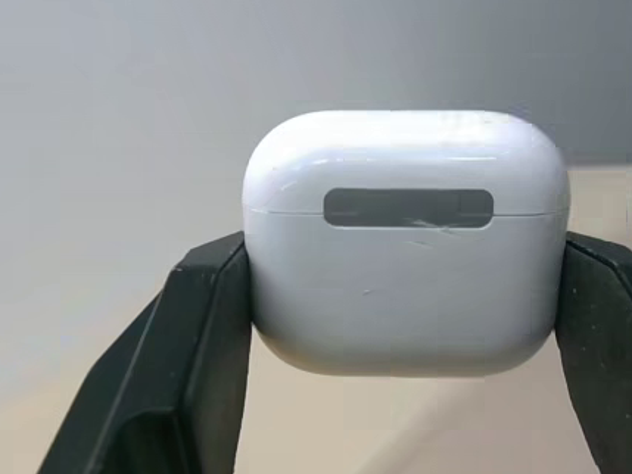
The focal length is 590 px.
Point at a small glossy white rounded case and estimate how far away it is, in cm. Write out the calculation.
Pixel: (407, 231)
Edge pixels: (246, 242), (563, 242)
Size in pixels = 563 - 246 = 317 px
Actual size: about 4.7 cm
Depth = focal length * actual size / size in pixels = 590 * 4.7 / 317 = 8.7 cm
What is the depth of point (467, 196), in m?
0.082
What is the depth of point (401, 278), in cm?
8.6
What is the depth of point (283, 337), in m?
0.090
